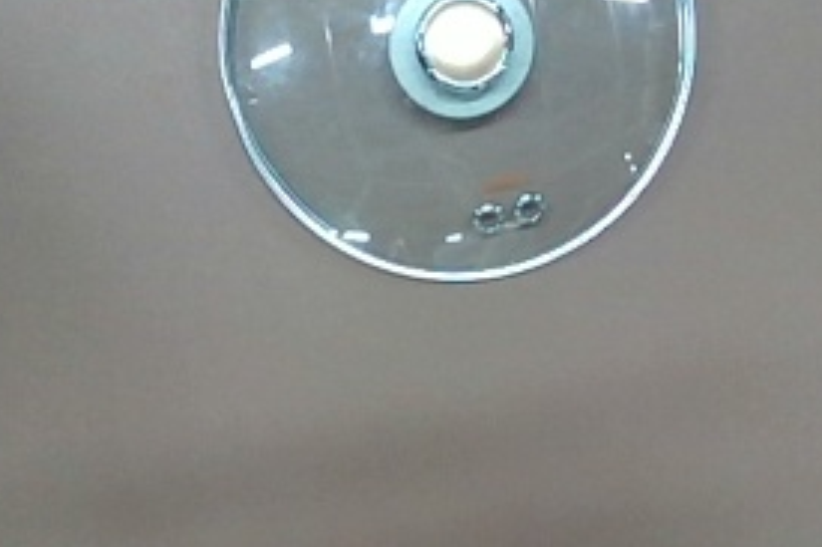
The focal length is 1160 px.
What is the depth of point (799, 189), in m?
0.599
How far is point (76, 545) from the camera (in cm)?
62.7
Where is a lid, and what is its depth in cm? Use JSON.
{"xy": [455, 19], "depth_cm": 53.4}
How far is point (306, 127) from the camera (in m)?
0.595
